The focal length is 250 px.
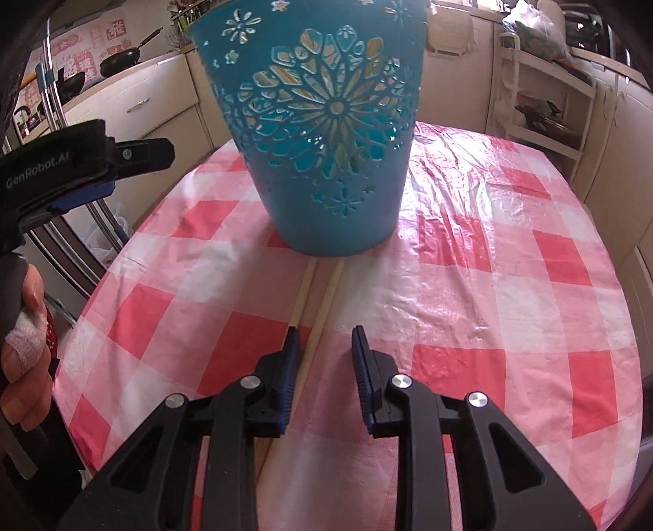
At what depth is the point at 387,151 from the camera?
0.114m

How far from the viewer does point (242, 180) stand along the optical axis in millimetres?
252

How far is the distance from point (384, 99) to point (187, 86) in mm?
1456

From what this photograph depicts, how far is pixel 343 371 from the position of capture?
11.9cm

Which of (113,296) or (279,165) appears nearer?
(279,165)

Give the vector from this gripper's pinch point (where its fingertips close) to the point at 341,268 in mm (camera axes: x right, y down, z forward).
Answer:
(9, -39, 32)

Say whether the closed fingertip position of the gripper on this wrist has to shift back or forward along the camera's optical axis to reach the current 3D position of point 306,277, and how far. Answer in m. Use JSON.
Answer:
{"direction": "forward", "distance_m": 0.031}

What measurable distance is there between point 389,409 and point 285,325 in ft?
0.275

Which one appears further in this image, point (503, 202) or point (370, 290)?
point (503, 202)

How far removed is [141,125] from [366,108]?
1.249 metres

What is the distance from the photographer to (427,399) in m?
0.067

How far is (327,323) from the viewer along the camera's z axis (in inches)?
5.42

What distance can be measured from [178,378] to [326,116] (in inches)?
6.27

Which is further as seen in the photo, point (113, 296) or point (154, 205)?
point (154, 205)

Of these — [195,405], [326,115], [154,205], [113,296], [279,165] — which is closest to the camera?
[195,405]

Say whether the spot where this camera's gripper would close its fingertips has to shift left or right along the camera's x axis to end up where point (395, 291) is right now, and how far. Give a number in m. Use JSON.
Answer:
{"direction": "right", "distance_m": 0.040}

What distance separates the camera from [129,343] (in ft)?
0.450

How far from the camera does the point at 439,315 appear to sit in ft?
0.432

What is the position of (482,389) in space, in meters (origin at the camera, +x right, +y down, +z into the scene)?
(0.080, 0.059, 0.100)

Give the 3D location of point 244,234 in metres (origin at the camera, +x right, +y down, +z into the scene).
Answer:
(-0.067, -0.032, 0.195)

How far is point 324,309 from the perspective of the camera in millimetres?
143

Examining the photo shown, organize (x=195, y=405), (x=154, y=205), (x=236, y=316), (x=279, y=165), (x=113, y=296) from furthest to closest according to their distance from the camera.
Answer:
(x=154, y=205) → (x=113, y=296) → (x=236, y=316) → (x=279, y=165) → (x=195, y=405)

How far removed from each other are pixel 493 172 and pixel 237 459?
311 mm

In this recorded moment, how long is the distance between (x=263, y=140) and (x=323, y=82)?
1.61 inches

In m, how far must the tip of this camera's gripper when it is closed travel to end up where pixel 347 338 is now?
0.010

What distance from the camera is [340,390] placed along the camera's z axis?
0.371ft

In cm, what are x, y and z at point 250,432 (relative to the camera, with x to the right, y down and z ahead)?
(-2.1, 4.5, 5.8)
